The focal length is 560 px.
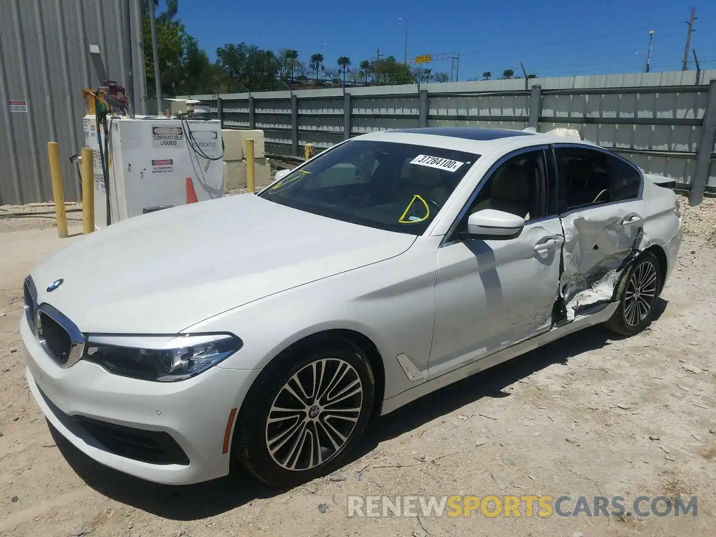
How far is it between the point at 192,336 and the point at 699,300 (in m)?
5.53

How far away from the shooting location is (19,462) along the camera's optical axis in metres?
2.87

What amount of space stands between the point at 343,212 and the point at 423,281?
31.0 inches

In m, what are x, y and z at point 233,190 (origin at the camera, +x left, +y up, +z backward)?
(2.61, 1.63, -11.80)

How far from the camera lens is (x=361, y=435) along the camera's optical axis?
3.03 meters

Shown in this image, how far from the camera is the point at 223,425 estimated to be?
235 centimetres

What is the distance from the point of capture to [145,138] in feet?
23.9

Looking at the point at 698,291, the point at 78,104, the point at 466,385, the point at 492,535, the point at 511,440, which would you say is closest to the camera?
the point at 492,535

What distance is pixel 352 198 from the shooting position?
3625 mm

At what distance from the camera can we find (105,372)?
2316 mm

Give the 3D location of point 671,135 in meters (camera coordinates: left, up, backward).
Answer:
(-5.18, 2.19, -9.28)

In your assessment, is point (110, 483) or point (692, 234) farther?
point (692, 234)

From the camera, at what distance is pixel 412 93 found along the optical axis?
1425 cm

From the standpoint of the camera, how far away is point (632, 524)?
2.66 metres

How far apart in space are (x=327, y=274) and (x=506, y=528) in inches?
56.4

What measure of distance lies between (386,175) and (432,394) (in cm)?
148

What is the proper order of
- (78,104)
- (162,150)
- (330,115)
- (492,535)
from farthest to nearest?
(330,115), (78,104), (162,150), (492,535)

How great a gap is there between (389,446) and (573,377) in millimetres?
1705

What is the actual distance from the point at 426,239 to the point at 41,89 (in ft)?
30.4

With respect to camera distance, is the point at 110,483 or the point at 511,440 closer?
the point at 110,483

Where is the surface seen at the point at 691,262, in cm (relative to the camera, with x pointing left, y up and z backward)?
(-426, 8, -718)

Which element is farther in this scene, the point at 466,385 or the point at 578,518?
the point at 466,385

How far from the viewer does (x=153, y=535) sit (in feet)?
7.91
